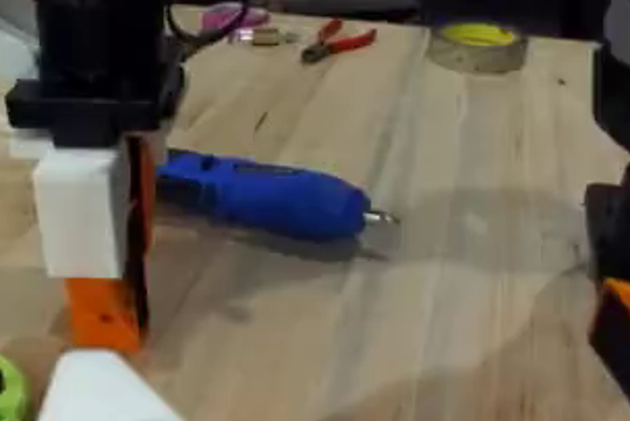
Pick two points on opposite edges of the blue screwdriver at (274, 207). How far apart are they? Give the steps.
Physical size ≈ 4.5 cm
Endpoints: (270, 231), (283, 166)
Size in pixels = √((283 − 270)² + (231 − 166)²) = 66 px
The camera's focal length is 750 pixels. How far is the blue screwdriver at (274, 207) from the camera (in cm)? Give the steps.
Distance = focal length × physical size / size in pixels = 750 × 4.5 / 66 = 51.1 cm
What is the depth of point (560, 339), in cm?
43.6
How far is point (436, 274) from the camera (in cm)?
49.0
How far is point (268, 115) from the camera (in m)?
0.71
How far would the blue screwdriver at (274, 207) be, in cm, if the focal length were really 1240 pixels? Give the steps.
Distance = focal length × physical size / size in pixels = 1240 × 4.5 / 66 = 84.5 cm
